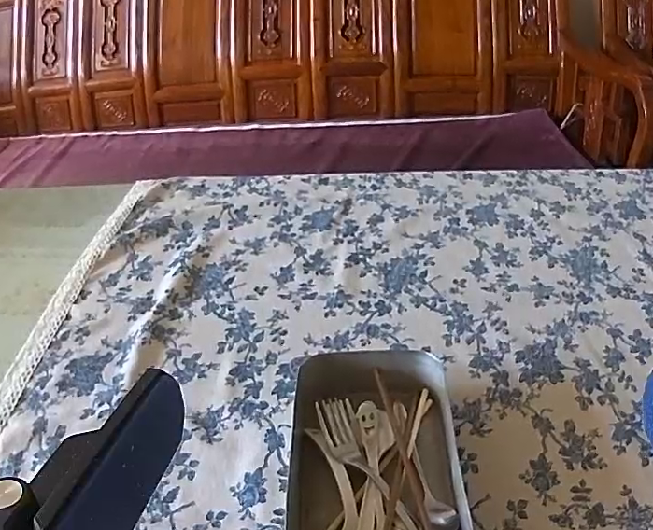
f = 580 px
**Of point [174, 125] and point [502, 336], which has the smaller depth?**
Point [502, 336]

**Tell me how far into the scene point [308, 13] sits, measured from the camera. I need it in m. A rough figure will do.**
1.4 m

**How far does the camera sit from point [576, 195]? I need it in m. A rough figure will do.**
0.8 m

